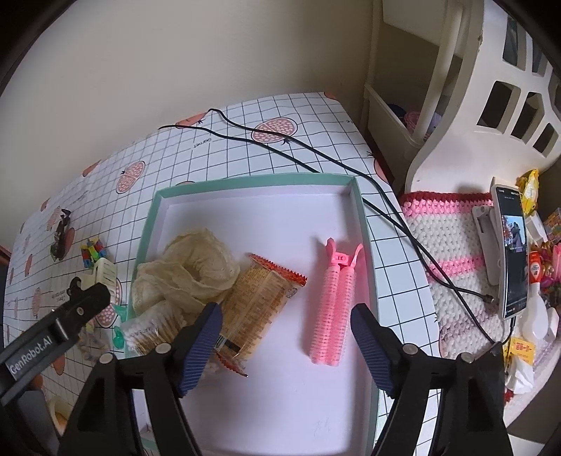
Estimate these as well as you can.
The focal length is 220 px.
farther from lens, the surface at <180, 418> or the surface at <196, 403>: The surface at <196, 403>
distance to the surface at <425, 250> minus distance to the surface at <164, 304>: 3.2cm
the surface at <280, 281> distance to camera: 17.6cm
